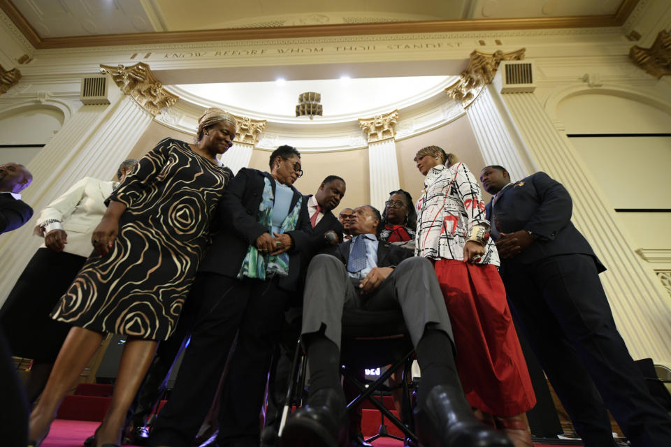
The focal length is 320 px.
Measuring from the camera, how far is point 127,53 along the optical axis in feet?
17.9

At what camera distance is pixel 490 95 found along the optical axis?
4539 mm

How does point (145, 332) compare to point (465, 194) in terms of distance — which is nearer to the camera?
point (145, 332)

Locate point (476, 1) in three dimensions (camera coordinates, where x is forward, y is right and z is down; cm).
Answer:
(514, 229, -361)

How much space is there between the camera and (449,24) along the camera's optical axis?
5195 mm

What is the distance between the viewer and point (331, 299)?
1249 mm

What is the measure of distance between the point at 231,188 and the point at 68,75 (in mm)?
5907

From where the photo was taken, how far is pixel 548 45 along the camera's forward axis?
4.93 meters

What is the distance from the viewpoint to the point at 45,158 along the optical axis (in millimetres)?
4242

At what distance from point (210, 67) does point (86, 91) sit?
6.26 ft

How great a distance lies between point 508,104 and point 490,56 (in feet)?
3.25

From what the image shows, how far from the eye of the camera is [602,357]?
1460 mm

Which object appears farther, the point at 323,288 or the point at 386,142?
the point at 386,142

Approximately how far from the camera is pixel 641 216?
3484 millimetres

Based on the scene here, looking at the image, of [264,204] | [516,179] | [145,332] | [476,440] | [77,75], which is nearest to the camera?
[476,440]

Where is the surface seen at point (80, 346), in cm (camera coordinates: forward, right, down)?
(112, -90, 44)

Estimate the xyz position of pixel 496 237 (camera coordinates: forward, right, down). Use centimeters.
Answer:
(213, 109, 10)

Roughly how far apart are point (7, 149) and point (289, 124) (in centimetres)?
468

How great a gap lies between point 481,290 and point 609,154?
391 cm

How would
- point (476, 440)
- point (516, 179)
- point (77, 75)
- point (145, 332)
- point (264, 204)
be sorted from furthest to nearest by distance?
point (77, 75) > point (516, 179) > point (264, 204) > point (145, 332) > point (476, 440)

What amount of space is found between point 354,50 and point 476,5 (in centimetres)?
212

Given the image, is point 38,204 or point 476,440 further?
point 38,204

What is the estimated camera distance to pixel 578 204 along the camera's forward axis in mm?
3320
